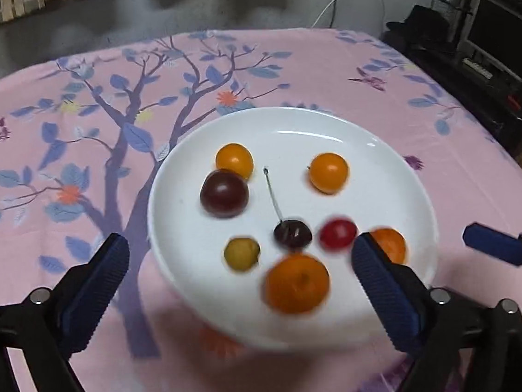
If a cloth were dragged sideways across the view toward the left, which would be the final one it met, the small red tomato at [338, 234] or the dark plum at [224, 193]? the dark plum
To get the white plate at [395, 174] out of the picture by the longest sideways route, do I slide it right or left? left
